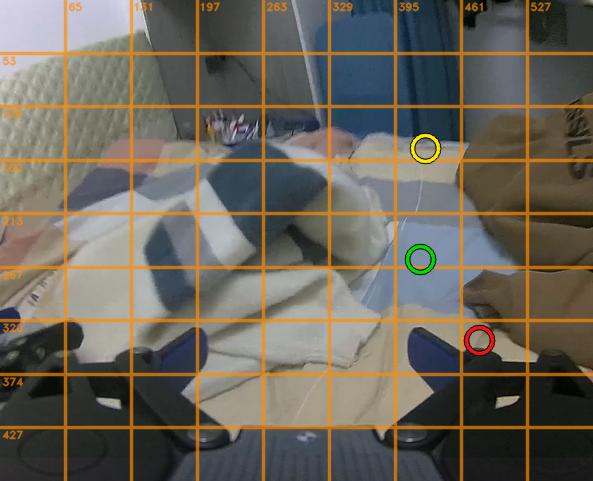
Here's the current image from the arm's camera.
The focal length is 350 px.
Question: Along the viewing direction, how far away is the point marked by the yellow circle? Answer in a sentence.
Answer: The point marked by the yellow circle sits about 65.7 centimeters away.

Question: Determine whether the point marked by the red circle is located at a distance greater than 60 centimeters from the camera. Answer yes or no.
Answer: No

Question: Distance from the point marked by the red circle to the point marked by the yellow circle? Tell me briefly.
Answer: Looks like 49.0 centimeters.

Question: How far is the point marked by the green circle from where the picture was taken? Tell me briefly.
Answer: About 38.0 centimeters from the camera.

